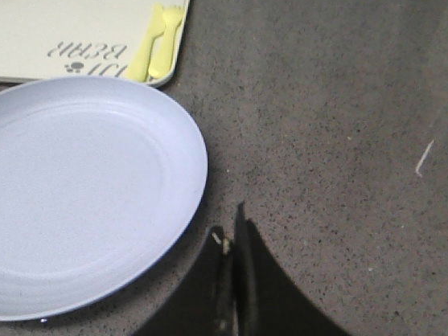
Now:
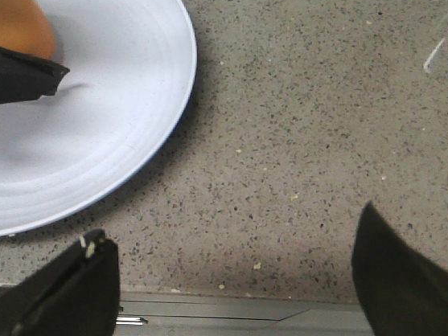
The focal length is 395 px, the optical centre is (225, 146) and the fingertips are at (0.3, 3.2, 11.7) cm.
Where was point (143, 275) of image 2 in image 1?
out of view
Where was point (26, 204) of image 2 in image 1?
[58, 292]
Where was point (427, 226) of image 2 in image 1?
[412, 313]
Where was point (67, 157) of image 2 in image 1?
[95, 251]
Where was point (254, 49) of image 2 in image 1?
[255, 159]
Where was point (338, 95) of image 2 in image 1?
[326, 197]
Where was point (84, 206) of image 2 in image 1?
[110, 293]
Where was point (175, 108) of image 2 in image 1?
[189, 208]
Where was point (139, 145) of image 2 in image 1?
[158, 239]
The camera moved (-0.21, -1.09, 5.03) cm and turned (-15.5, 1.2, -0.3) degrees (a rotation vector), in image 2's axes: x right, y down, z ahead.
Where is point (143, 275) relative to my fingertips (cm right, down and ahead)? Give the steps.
Same point in image 1: out of view, so can't triangulate
Depth ≈ 21.7 cm
Right of the camera = (x − centre x) × depth / focal length = (143 − 225) × 21.7 / 395 = -4.5 cm
Down from the camera = (y − centre y) × depth / focal length = (275 − 146) × 21.7 / 395 = 7.1 cm
From the fingertips = (right, down, depth) − fingertips = (-4.5, 7.1, 21.7) − (0.3, 3.2, 11.7) = (-4.8, 3.9, 10.0) cm
Between the fingers? no
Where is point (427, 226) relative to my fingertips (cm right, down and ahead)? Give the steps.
Same point in image 1: (412, 313)
Lens distortion: small
With the camera's turn undone = (412, 313) rotated by (15.5, -1.2, 0.3) degrees = (389, 197)
Parallax in x = 389 − 427 = -38 px
Pixels from centre = 389 − 225 = 164 px
Depth = (focal length × move right − pixels from centre × move ahead) / parallax = (395 × (-0.21) − 164 × 5.03) / (-38) = (-82.95 − 824.92) / (-38) = -907.87 / (-38) = 23.9 cm
Right of the camera = (x − centre x) × depth / focal length = (427 − 225) × 23.9 / 395 = 12.2 cm
Down from the camera = (y − centre y) × depth / focal length = (226 − 146) × 23.9 / 395 = 4.8 cm
From the fingertips = (right, down, depth) − fingertips = (12.2, 4.8, 23.9) − (0.3, 3.2, 11.7) = (11.9, 1.6, 12.2) cm
Between the fingers? no
